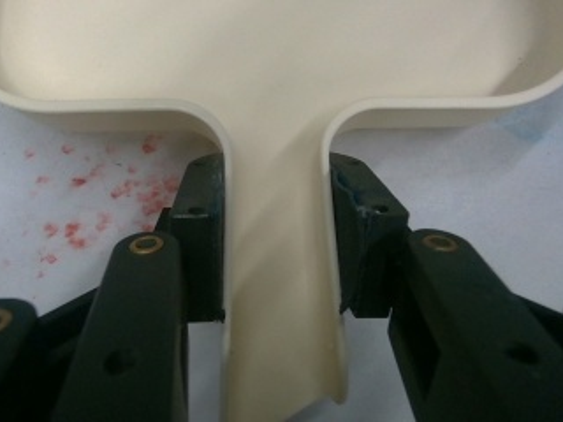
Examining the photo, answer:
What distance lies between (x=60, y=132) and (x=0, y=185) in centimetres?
2.5

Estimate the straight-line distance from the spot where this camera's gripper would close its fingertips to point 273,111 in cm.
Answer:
2.4

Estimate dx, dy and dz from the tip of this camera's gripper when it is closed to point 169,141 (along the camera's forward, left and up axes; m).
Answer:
(0.010, 0.032, 0.017)

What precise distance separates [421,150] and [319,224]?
0.157ft

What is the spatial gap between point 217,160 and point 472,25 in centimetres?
8.6

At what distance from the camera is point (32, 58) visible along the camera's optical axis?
4.25 inches

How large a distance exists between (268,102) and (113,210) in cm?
5.8

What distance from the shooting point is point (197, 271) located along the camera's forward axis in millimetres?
77

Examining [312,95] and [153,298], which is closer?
[153,298]

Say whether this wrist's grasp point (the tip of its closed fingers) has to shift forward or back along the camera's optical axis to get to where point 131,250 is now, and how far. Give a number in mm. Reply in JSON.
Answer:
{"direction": "back", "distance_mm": 39}

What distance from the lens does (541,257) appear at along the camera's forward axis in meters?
0.12

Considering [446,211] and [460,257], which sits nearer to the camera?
[460,257]

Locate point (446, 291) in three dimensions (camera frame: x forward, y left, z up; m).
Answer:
(0.063, -0.026, -0.013)

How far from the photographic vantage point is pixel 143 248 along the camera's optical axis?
71mm

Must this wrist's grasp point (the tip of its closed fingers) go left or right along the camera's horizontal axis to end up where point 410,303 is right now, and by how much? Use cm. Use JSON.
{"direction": "right", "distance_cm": 2.8}

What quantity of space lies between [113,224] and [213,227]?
0.06 meters

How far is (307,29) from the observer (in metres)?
0.11

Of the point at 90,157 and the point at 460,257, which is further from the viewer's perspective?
the point at 90,157

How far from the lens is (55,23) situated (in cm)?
11.0

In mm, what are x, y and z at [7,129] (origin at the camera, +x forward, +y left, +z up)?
(117, 89, 27)

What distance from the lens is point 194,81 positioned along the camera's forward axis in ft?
0.36

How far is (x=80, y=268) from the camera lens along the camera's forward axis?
0.11 meters

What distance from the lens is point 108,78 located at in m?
0.11

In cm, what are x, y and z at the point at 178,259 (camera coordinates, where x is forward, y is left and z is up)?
(6.8, 1.9, -0.9)

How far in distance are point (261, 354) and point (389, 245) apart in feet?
0.15
